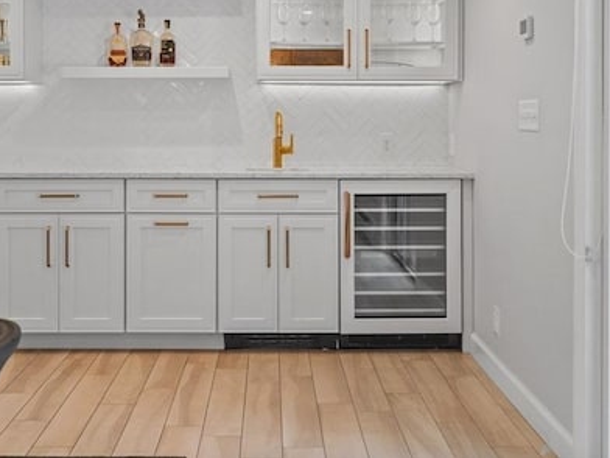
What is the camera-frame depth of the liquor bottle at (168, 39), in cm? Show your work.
Edge pixels: (167, 19), (167, 66)
Physical size across the view ≈ 28.0 cm
Size in pixels = 66 − 19 = 47 px
Focal length ≈ 860 px
Depth = focal length × physical size / size in pixels = 860 × 28.0 / 47 = 512.3 cm
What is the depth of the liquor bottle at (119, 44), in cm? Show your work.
Edge pixels: (117, 21), (117, 67)
Physical size across the view ≈ 27.1 cm
Size in pixels = 67 − 21 = 46 px
Depth = focal length × physical size / size in pixels = 860 × 27.1 / 46 = 506.7 cm
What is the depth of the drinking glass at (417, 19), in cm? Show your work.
Edge pixels: (415, 4), (417, 41)
Physical size across the view ≈ 21.2 cm
Size in pixels = √((417 − 415)² + (41 − 4)²) = 37 px
Depth = focal length × physical size / size in pixels = 860 × 21.2 / 37 = 492.8 cm
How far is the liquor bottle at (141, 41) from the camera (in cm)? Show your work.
Edge pixels: (141, 9), (141, 66)
Physical size across the view ≈ 33.8 cm
Size in pixels = 66 − 9 = 57 px
Depth = focal length × physical size / size in pixels = 860 × 33.8 / 57 = 510.0 cm
